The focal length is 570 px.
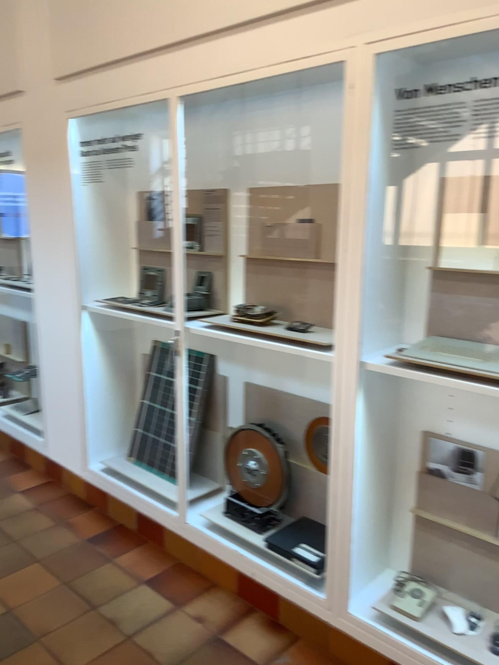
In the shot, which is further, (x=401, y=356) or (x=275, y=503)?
(x=275, y=503)

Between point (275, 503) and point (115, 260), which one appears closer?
point (275, 503)

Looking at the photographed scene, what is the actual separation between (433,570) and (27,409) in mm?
3200

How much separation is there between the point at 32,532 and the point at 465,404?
2.25 metres

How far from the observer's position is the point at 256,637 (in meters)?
2.27

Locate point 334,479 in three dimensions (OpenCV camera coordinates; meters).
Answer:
(0.31, 0.53, 2.05)

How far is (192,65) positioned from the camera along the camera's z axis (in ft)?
7.42

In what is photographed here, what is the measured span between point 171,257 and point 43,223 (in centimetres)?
121

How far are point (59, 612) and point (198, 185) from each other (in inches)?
80.7

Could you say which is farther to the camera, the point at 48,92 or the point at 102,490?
the point at 102,490

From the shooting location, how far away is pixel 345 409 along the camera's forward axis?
6.55 feet

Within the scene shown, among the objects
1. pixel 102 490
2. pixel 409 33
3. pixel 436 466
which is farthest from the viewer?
pixel 102 490

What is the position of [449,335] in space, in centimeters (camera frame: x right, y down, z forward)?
(73, 1, 206)

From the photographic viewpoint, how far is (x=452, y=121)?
1.97 meters

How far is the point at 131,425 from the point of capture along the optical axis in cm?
351

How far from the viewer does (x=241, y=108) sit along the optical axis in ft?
8.58

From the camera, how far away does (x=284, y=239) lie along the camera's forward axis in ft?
8.32

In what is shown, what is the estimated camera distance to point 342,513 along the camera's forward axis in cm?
209

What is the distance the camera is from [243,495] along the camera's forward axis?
2.70m

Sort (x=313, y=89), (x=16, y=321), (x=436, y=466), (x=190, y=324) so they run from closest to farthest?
(x=436, y=466)
(x=313, y=89)
(x=190, y=324)
(x=16, y=321)

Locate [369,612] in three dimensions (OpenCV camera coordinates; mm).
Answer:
(454, 1061, 2156)

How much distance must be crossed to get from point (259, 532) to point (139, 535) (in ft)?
2.32

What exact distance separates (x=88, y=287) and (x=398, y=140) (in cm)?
189
